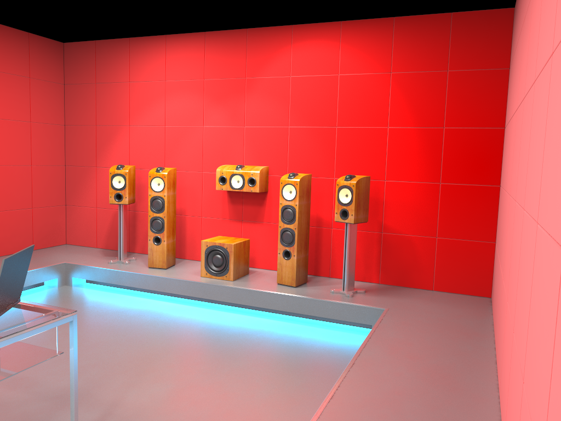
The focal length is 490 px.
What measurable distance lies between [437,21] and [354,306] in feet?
8.56

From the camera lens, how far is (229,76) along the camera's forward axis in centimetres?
514

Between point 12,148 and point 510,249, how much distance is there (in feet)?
16.9

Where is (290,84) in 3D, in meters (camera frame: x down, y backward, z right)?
(-1.27, -4.89, 0.10)

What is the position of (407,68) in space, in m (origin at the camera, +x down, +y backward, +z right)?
(-1.30, -4.44, 1.16)

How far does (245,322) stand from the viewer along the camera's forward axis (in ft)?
13.9

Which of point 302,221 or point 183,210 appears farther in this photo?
point 183,210

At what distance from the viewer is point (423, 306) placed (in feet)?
13.2

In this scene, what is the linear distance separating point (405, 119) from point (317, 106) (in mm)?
865

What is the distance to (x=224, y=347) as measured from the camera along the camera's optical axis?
3.65 m

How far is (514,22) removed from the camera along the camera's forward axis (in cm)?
399

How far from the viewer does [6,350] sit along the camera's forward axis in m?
2.30

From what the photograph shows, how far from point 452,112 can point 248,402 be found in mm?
3024

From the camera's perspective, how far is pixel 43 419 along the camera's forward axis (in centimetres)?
259

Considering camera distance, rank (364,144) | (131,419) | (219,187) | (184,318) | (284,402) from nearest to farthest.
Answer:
(131,419), (284,402), (184,318), (364,144), (219,187)

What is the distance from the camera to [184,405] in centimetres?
278

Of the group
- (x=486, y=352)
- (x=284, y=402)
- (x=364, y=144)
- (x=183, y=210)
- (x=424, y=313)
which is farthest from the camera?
(x=183, y=210)

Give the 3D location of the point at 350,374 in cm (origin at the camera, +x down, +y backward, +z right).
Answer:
(91, -268, 39)

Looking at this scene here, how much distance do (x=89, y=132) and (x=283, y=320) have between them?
135 inches

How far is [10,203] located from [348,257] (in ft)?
12.5

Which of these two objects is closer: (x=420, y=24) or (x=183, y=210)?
(x=420, y=24)

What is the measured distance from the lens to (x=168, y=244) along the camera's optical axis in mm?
5028
